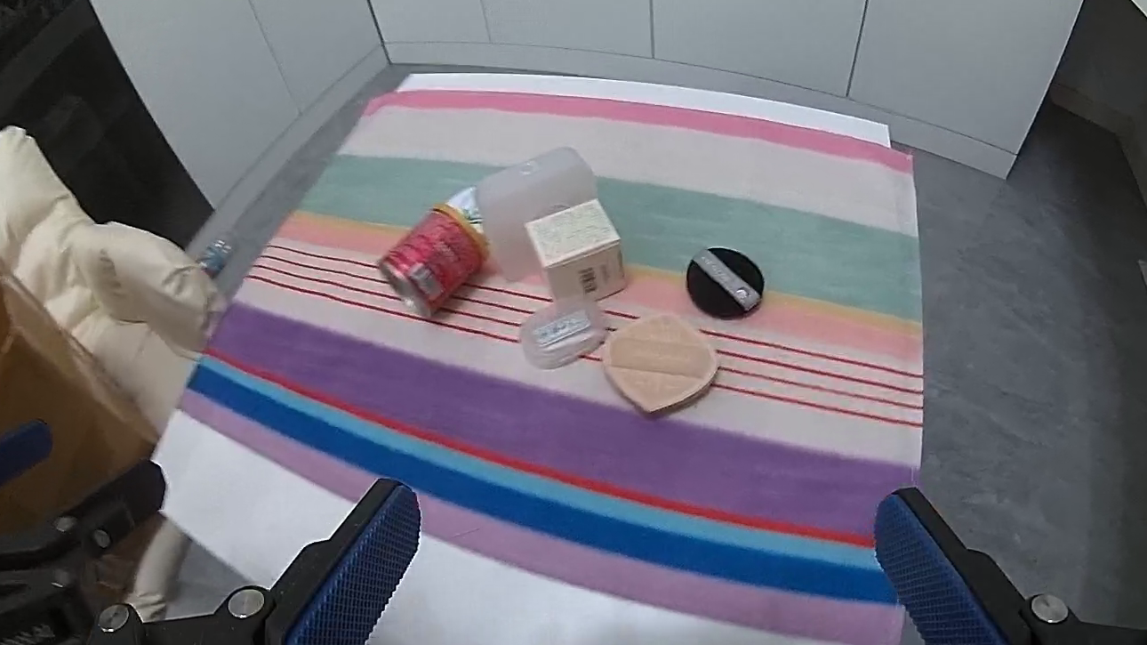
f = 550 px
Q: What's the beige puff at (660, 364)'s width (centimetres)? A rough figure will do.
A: ~6cm
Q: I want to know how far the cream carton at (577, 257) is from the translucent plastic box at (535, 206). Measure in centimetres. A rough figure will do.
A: ~5cm
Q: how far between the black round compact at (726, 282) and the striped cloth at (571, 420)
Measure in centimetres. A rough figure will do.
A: ~14cm
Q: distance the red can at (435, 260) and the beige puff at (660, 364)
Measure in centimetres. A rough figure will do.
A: ~16cm
